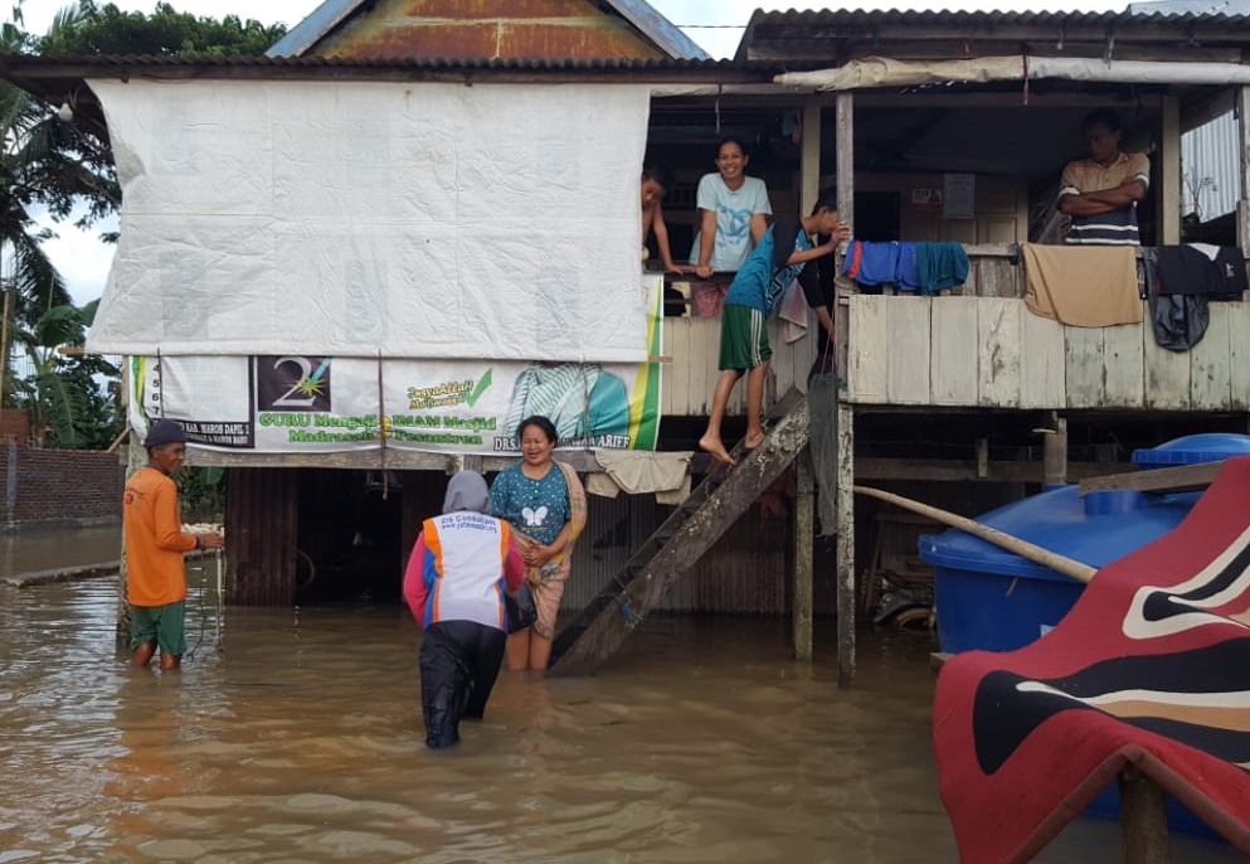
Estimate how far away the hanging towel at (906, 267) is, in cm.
810.9
